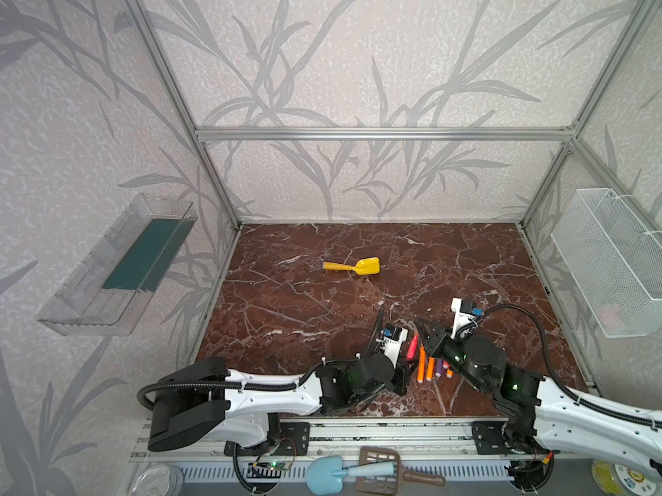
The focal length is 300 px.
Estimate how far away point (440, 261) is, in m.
1.118
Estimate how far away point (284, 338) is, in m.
0.928
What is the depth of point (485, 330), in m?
0.941
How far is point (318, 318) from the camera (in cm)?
97.1
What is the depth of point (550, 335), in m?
0.932
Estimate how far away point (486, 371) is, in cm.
56.3
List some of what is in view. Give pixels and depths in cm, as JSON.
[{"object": "yellow toy shovel", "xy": [367, 265], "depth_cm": 109.9}, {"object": "aluminium front rail", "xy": [495, 438], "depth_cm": 74.6}]
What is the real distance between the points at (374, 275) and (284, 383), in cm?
59.8
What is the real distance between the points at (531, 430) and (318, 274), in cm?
74.1
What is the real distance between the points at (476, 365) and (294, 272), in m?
0.717
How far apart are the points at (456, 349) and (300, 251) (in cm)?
70.3
